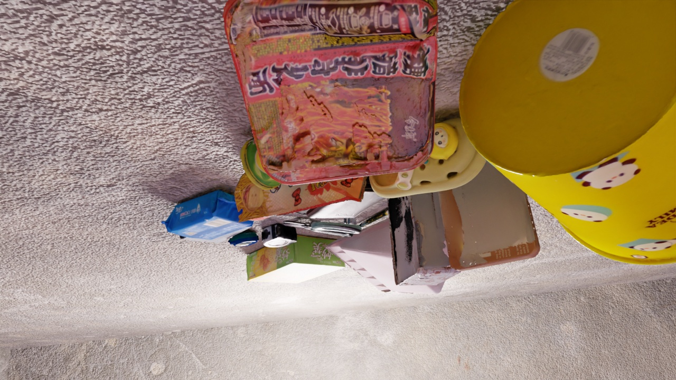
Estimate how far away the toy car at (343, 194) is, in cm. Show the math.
Edge pixels: (302, 188), (367, 181)
Real size across the line of sight ~ 10.9 cm
Size in the image = sqrt((367 - 302)**2 + (188 - 181)**2) = 65 px
Focal length ~ 480 px
Depth = focal length * real size / size in the image = 480 * 10.9 / 65 = 80.5 cm
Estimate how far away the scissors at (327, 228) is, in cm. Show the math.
Edge pixels: (283, 223), (360, 232)
Real size across the line of sight ~ 16.2 cm
Size in the image = sqrt((360 - 283)**2 + (232 - 223)**2) = 78 px
Depth = focal length * real size / size in the image = 480 * 16.2 / 78 = 99.7 cm
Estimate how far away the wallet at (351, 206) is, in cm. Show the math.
Edge pixels: (308, 217), (369, 184)
Real size across the line of sight ~ 11.1 cm
Size in the image = sqrt((369 - 308)**2 + (217 - 184)**2) = 69 px
Depth = focal length * real size / size in the image = 480 * 11.1 / 69 = 77.2 cm
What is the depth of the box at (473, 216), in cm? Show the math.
Edge pixels: (391, 244), (529, 205)
Real size across the line of sight ~ 23.3 cm
Size in the image = sqrt((529 - 391)**2 + (244 - 205)**2) = 143 px
Depth = focal length * real size / size in the image = 480 * 23.3 / 143 = 78.2 cm
